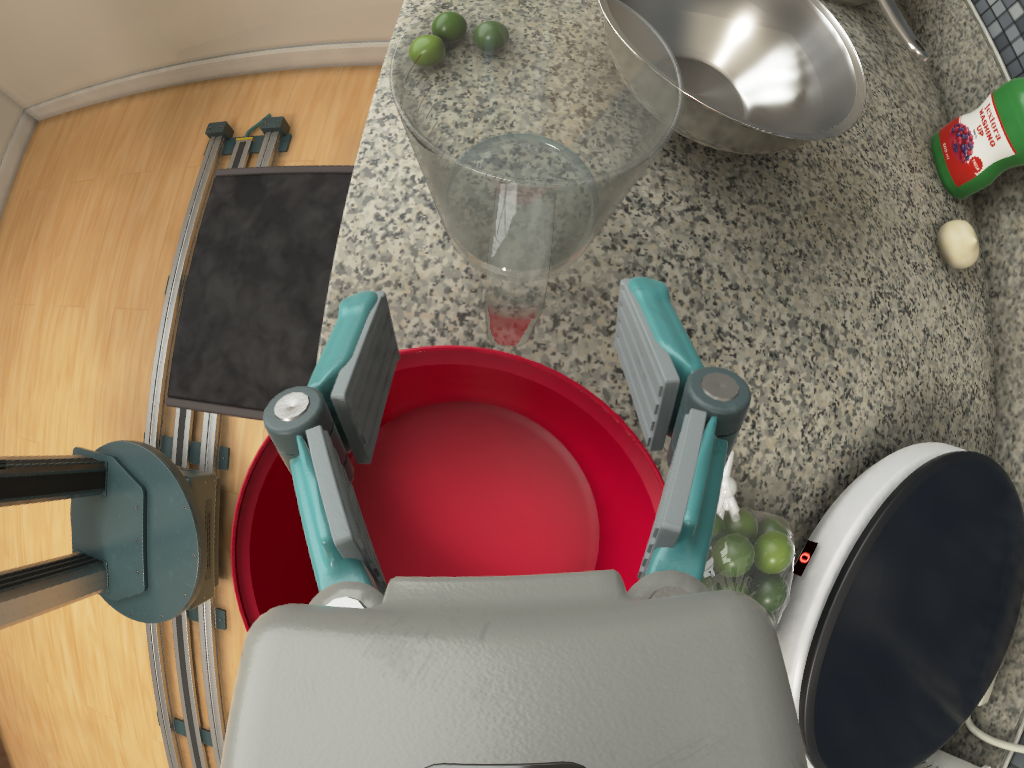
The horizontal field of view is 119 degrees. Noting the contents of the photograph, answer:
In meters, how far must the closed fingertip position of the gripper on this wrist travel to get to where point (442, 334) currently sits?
0.171

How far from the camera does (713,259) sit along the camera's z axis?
31.4 centimetres

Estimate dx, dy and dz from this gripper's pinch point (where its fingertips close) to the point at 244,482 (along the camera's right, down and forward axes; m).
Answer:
(-0.114, 0.056, 0.054)

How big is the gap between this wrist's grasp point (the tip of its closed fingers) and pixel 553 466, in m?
0.171

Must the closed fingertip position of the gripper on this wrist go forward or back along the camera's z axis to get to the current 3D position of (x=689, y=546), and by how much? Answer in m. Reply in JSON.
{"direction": "back", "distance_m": 0.057}

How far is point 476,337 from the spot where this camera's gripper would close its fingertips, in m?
0.168

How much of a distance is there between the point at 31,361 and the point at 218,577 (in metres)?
1.045

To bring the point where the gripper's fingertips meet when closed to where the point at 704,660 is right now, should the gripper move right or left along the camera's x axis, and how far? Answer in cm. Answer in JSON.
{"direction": "right", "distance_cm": 2.4}

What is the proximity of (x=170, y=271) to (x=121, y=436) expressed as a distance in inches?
19.60

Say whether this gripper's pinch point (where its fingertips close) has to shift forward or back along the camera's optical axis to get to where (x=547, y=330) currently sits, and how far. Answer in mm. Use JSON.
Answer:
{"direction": "forward", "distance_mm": 168}

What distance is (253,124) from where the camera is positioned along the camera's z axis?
121.0 centimetres

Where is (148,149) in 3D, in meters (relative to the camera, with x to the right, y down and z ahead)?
(-1.203, -0.776, 1.192)

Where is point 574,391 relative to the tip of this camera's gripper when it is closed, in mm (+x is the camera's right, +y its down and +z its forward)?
(28, 16, 68)

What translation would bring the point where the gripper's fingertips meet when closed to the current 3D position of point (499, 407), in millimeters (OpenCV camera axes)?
(-5, 27, 157)

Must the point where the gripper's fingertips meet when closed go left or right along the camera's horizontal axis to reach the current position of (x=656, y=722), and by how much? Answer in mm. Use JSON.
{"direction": "right", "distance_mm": 17}

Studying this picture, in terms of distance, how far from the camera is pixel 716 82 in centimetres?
32.9

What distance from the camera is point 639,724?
4.2cm

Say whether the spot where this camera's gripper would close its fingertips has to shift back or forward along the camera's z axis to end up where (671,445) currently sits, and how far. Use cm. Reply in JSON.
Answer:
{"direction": "back", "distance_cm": 2.4}

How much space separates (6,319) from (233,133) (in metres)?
1.135

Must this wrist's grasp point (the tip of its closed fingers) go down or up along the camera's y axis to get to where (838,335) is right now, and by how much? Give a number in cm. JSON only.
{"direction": "up", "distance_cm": 2.4}
